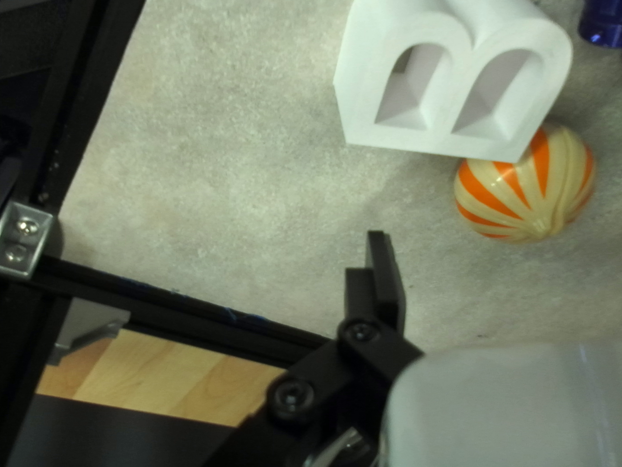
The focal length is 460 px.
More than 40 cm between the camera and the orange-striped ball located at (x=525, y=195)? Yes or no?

No.

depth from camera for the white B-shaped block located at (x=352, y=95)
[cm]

About 14.8 cm.

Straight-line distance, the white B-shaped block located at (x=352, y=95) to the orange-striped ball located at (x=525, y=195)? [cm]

About 7.8 cm.

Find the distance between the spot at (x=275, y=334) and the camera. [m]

About 0.291 m.

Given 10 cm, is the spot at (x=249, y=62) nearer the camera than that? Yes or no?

No.

